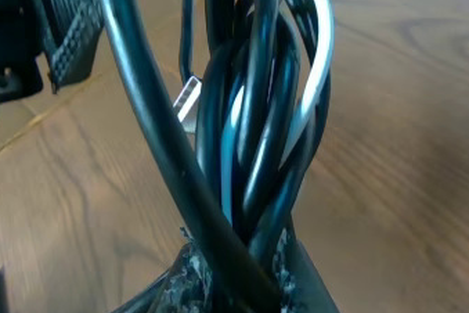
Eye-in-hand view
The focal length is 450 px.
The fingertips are 29 cm off the tabletop.
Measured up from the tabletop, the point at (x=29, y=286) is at 0 cm.
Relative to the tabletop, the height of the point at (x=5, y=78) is 31 cm.
